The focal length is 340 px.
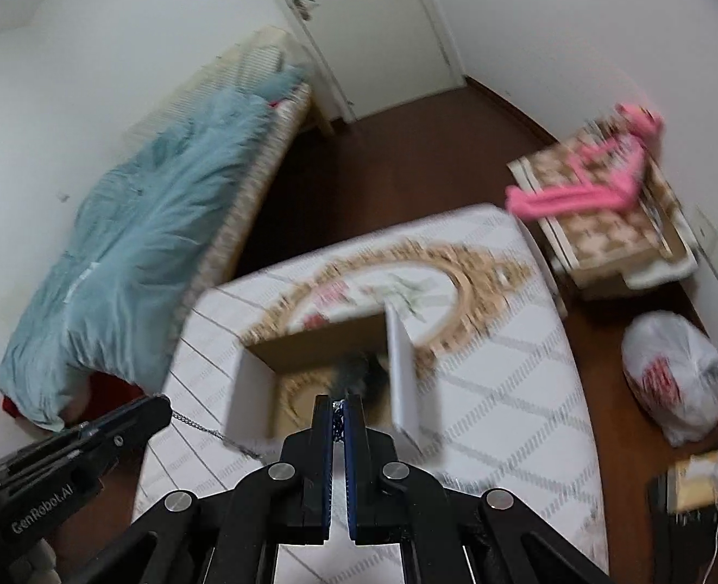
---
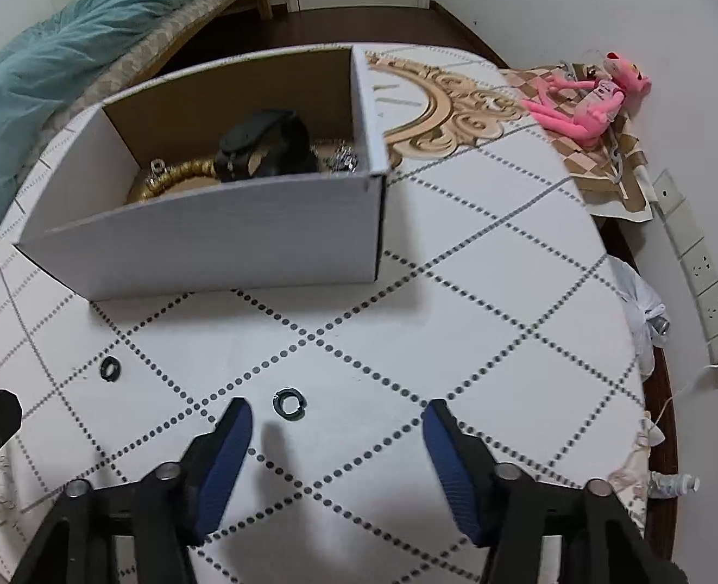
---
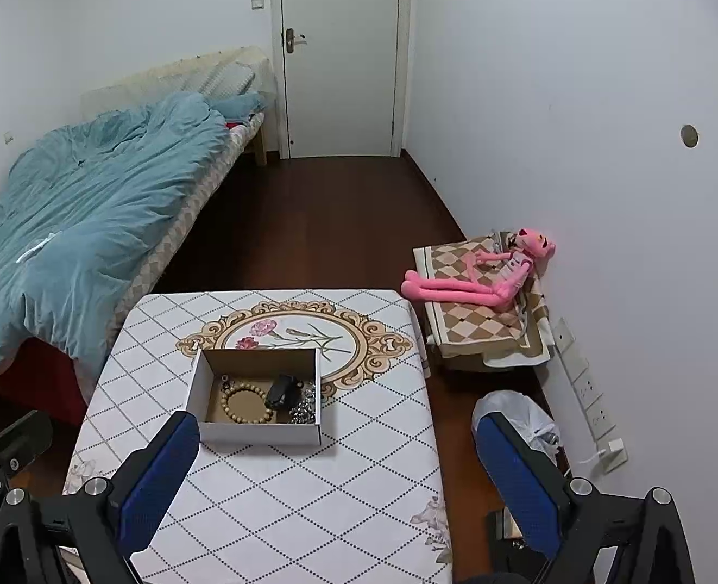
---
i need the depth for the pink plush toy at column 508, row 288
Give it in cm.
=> 86.2 centimetres
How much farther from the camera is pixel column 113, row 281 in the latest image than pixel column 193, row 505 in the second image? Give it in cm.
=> 50.1 centimetres
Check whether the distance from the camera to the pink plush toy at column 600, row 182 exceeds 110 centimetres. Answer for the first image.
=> no
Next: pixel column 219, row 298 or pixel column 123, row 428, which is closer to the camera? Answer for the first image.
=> pixel column 123, row 428
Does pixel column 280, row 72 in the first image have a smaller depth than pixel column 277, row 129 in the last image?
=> yes
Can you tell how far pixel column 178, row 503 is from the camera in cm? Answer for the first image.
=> 5.5 centimetres
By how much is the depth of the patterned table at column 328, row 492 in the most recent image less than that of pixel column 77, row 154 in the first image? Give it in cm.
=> 132.2 centimetres
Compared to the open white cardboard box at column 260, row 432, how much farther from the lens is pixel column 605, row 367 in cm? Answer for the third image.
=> 25.2 centimetres
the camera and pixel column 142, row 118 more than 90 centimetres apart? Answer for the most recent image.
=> yes
